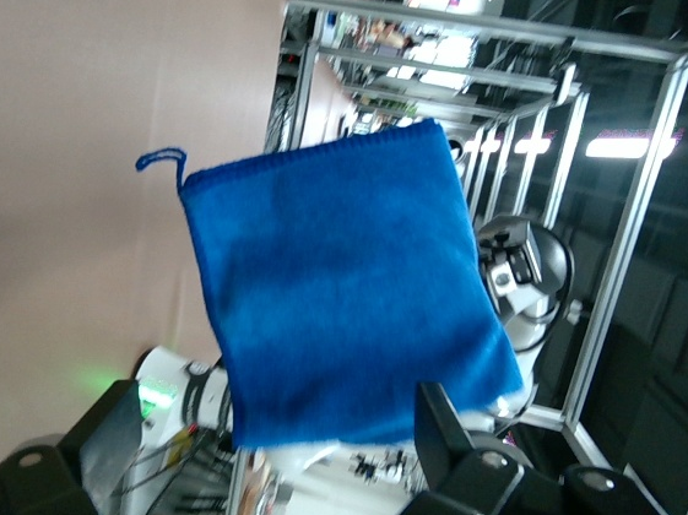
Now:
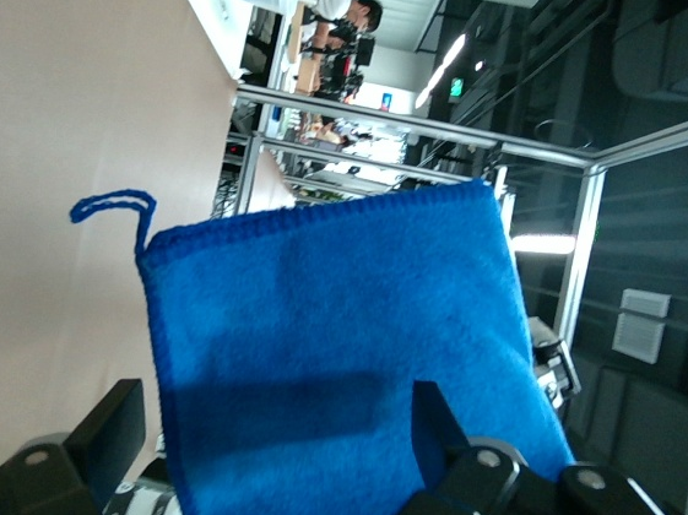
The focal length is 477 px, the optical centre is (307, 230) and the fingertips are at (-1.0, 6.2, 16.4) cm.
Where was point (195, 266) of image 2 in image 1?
[216, 195]
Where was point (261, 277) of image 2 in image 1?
[261, 201]
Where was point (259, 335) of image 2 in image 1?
[262, 239]
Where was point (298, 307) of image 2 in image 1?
[286, 220]
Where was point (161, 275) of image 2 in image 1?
[193, 202]
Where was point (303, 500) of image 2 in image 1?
[298, 346]
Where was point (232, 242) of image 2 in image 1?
[239, 178]
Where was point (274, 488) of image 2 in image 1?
[278, 338]
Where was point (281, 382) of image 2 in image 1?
[277, 269]
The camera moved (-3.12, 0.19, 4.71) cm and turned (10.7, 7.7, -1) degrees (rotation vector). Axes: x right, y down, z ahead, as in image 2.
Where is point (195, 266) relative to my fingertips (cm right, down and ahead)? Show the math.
In image 1: (216, 195)
Lens distortion: small
With the camera's turn undone = (216, 195) rotated by (-10.7, -7.7, 1) degrees = (147, 283)
Disparity in x = 147 - 195 = -48 px
Pixels from centre = 147 - 307 = -160 px
Depth = (focal length × move right - pixels from centre × move ahead) / disparity = (477 × (-3.12) - (-160) × 4.71) / (-48) = (-1488.24 - (-753.6)) / (-48) = -734.64 / (-48) = 15.3 cm
Right of the camera = (x - centre x) × depth / focal length = (195 - 307) × 15.3 / 477 = -3.6 cm
Down from the camera = (y - centre y) × depth / focal length = (266 - 230) × 15.3 / 477 = 1.2 cm
From the fingertips = (right, down, depth) - fingertips = (-3.6, 1.2, 15.3) - (-1.0, 6.2, 16.4) = (-2.6, -5.0, -1.1) cm
Between the fingers? no
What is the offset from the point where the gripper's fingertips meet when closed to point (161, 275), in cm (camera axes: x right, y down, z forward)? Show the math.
In image 1: (193, 202)
Lens distortion: small
With the camera's turn undone = (193, 202) rotated by (-10.7, -7.7, 1) degrees = (121, 290)
Disparity in x = 121 - 161 = -40 px
Pixels from centre = 121 - 307 = -186 px
Depth = (focal length × move right - pixels from centre × move ahead) / disparity = (477 × (-3.12) - (-186) × 4.71) / (-40) = (-1488.24 - (-876.06)) / (-40) = -612.18 / (-40) = 15.3 cm
Right of the camera = (x - centre x) × depth / focal length = (161 - 307) × 15.3 / 477 = -4.7 cm
Down from the camera = (y - centre y) × depth / focal length = (275 - 230) × 15.3 / 477 = 1.4 cm
From the fingertips = (right, down, depth) - fingertips = (-4.7, 1.4, 15.3) - (-1.0, 6.2, 16.4) = (-3.7, -4.8, -1.1) cm
Between the fingers? no
